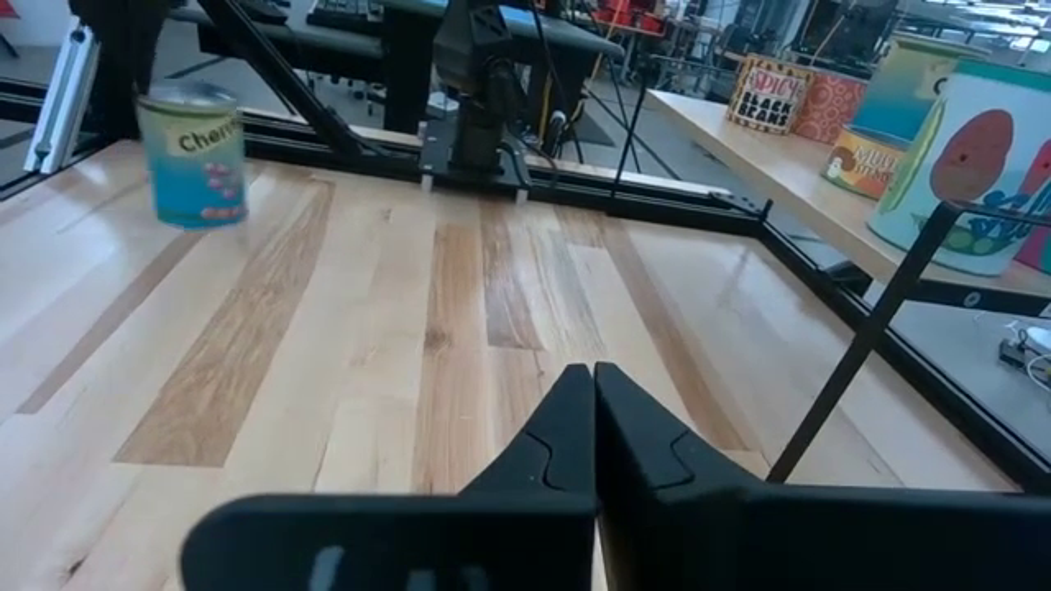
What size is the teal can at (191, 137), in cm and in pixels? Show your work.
Actual size ~ 11.0 cm
Edges: (181, 81), (209, 226)
Apparent size = sqrt((209 - 181)**2 + (226 - 81)**2) = 148 px
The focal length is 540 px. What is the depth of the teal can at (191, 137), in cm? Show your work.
Depth = focal length * actual size / apparent size = 540 * 11.0 / 148 = 40.1 cm
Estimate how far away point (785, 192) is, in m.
0.32
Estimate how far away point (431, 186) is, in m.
0.58
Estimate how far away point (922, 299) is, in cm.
23.4
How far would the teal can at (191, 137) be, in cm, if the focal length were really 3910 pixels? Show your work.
Depth = focal length * actual size / apparent size = 3910 * 11.0 / 148 = 290.6 cm
